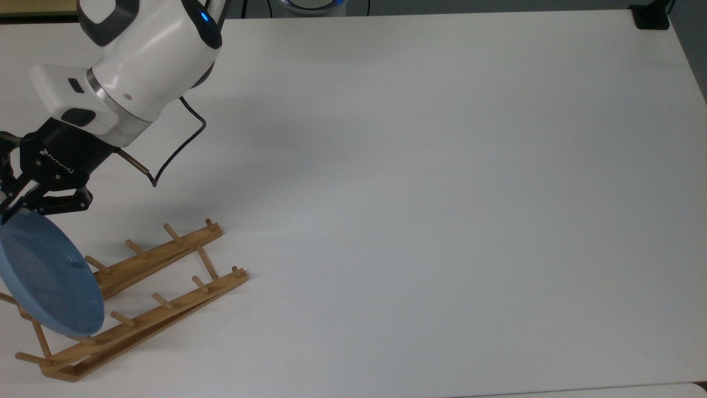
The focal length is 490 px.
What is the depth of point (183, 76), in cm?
54.9
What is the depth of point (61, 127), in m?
0.550
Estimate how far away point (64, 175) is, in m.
0.591
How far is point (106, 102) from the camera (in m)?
0.536
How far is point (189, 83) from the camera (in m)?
0.565
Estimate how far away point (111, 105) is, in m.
0.538
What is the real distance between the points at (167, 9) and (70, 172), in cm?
23.2
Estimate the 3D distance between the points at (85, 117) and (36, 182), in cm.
13.5
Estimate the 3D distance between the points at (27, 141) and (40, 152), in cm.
1.7
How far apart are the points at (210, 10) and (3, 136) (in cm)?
29.7
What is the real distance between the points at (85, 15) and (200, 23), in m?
0.138
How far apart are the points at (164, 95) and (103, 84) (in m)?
0.064
